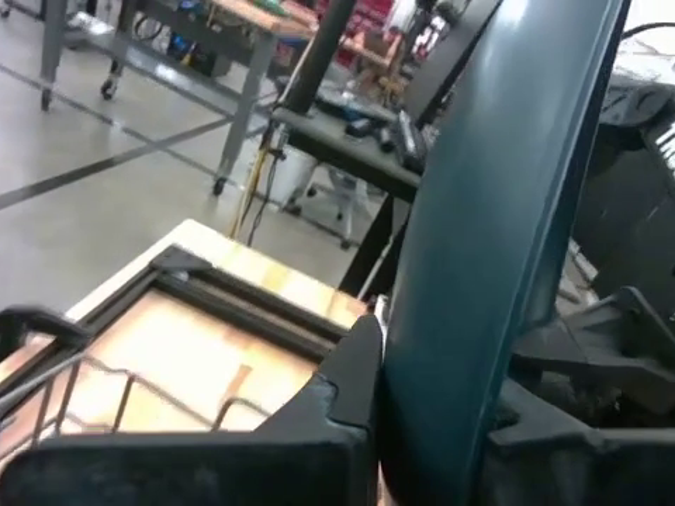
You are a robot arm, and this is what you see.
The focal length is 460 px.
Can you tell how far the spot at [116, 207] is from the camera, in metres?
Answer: 2.069 m
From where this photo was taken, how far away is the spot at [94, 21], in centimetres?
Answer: 298.6 cm
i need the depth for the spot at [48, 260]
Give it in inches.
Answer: 64.8 in
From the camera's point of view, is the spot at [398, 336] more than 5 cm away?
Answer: yes
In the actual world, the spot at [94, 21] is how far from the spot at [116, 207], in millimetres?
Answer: 1681 mm
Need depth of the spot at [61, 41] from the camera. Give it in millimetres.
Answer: 2512 mm
